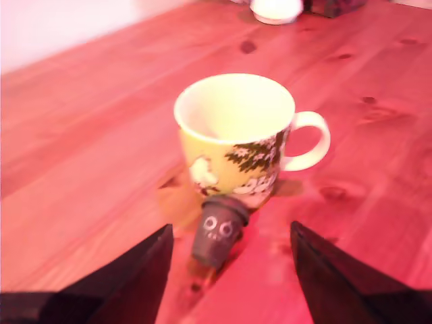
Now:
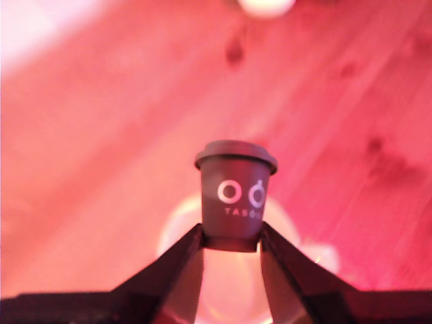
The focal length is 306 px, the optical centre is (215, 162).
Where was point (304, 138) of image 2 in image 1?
[304, 95]
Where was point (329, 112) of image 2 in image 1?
[326, 80]
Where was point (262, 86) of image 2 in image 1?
[270, 63]
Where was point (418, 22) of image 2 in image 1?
[405, 32]
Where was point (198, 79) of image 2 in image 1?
[215, 57]
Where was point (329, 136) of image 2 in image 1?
[325, 95]
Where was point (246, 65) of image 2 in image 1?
[256, 51]
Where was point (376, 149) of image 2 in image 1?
[367, 104]
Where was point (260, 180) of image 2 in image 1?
moved
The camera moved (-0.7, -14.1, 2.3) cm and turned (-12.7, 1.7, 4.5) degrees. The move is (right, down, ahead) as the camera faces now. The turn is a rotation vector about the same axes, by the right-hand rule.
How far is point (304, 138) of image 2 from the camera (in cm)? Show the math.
Match in image 1: (304, 95)
Lens distortion: small
Without the rotation = (304, 95) rotated by (12.7, -1.7, -4.5) degrees = (292, 13)
Shift in y = 13 - 138 = -125 px
Pixels from centre = 13 - 162 = -149 px
Depth = (focal length * move down - pixels from centre * move ahead) / shift = (306 * (-14.1) - (-149) * 2.3) / (-125) = (-4314.6 - (-342.7)) / (-125) = -3971.9 / (-125) = 31.8 cm
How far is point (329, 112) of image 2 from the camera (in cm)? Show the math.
Match in image 1: (326, 80)
Lens distortion: small
Without the rotation = (326, 80) rotated by (12.7, -1.7, -4.5) degrees = (316, -6)
Shift in y = -6 - 112 = -118 px
Pixels from centre = -6 - 162 = -168 px
Depth = (focal length * move down - pixels from centre * move ahead) / shift = (306 * (-14.1) - (-168) * 2.3) / (-118) = (-4314.6 - (-386.4)) / (-118) = -3928.2 / (-118) = 33.3 cm
